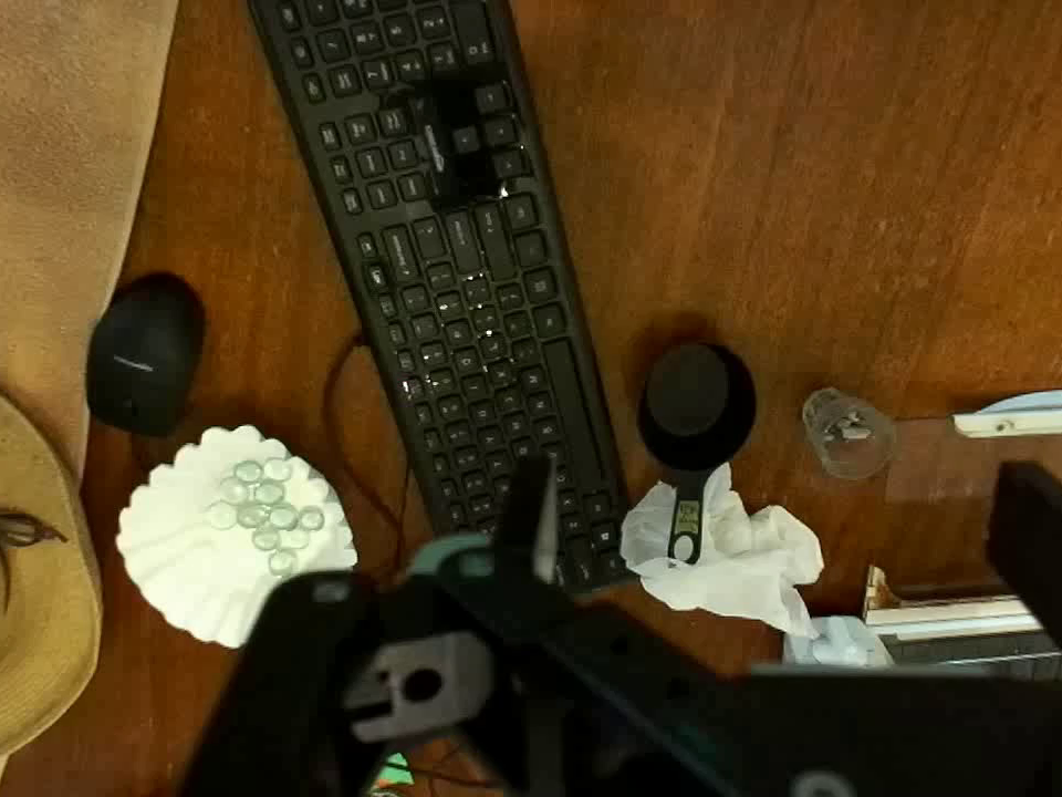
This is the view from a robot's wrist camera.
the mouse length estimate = 10.5cm
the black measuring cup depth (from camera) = 56.7cm
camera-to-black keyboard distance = 50.3cm
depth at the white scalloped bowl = 56.7cm
